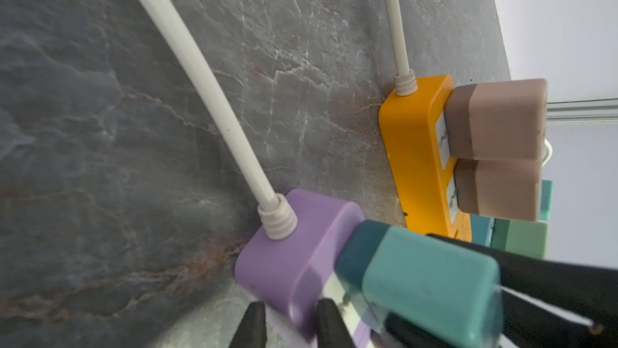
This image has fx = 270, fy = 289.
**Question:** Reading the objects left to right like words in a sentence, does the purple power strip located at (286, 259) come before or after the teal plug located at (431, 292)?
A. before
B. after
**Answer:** A.

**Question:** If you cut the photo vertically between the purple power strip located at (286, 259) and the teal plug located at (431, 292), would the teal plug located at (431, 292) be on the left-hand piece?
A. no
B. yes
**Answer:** A.

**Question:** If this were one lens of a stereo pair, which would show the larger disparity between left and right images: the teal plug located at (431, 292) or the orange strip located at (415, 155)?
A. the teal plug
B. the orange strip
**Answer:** A.

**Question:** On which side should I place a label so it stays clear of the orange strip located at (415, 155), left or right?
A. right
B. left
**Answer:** B.

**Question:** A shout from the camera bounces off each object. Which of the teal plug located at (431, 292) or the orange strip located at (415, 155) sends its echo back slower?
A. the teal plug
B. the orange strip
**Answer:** B.

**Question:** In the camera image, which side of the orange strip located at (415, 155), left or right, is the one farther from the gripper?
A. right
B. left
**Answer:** A.

